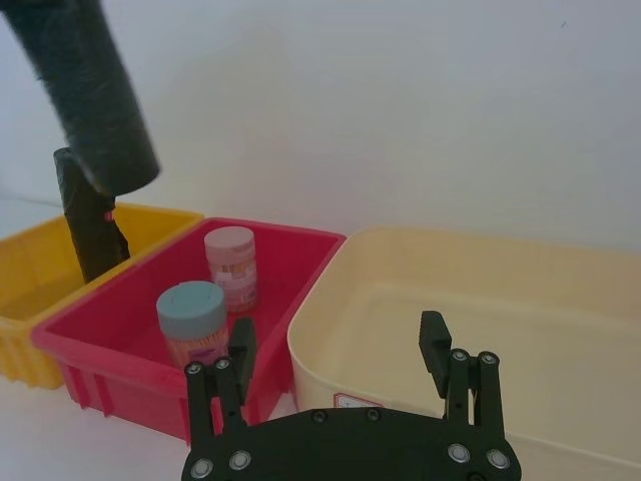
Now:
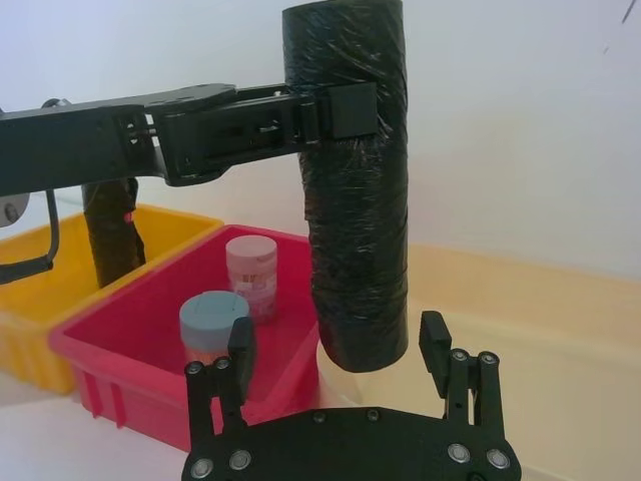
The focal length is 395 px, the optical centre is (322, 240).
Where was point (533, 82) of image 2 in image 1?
[493, 63]
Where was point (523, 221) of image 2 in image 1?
[493, 199]
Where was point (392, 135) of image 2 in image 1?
moved
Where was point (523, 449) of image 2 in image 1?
hidden
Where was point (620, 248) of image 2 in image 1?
[585, 219]
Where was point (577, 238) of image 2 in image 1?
[545, 213]
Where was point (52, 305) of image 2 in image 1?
[39, 305]
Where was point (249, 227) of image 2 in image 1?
[227, 219]
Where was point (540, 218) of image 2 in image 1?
[509, 195]
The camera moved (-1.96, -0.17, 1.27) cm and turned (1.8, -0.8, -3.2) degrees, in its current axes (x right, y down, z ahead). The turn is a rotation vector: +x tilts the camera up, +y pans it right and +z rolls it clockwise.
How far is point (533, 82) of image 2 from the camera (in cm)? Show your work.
Same point in image 1: (493, 63)
Lens distortion: small
Corrected for the turn = (493, 63) rotated by (-1.8, 0.8, 3.2) degrees = (507, 86)
Disparity in x = 507 - 533 = -26 px
Pixels from centre = 507 - 322 = 185 px
Depth = (focal length · move right - pixels from centre · move ahead) / disparity = (395 · (-1.96) - 185 · 1.27) / (-26) = (-774.2 - 234.95) / (-26) = -1009.15 / (-26) = 38.8 cm
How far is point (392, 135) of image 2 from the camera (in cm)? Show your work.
Same point in image 1: it moved, so can't triangulate
Depth by eye ≈ 15.4 cm
